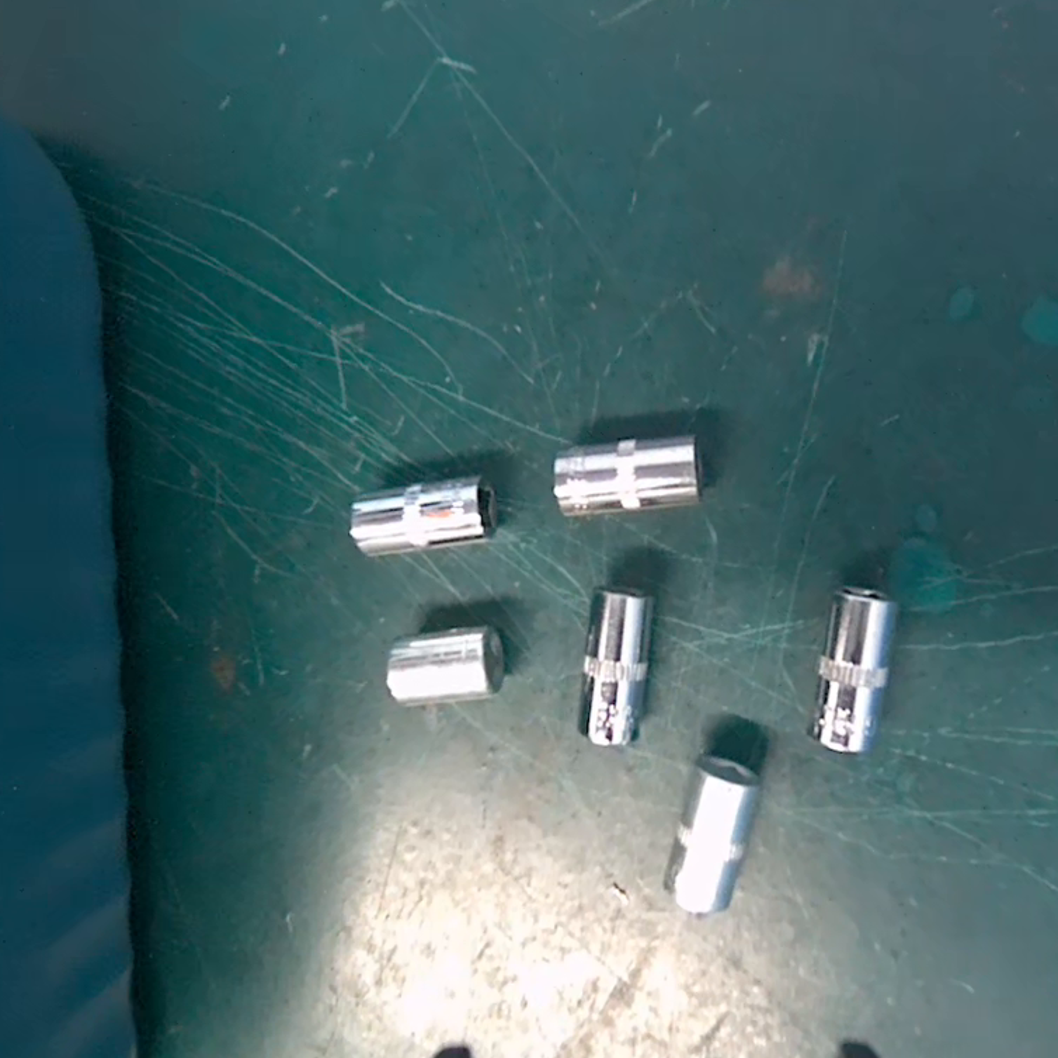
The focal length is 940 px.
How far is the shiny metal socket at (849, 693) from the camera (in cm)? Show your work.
Real size: about 2.7 cm
Opposite edges: (842, 752), (863, 590)
Size in pixels = sqrt((863 - 842)^2 + (752 - 590)^2) = 163 px
Depth = focal length * real size / size in pixels = 940 * 2.7 / 163 = 15.6 cm
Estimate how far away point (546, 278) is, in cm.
18.0
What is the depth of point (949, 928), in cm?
17.5
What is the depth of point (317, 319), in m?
0.19
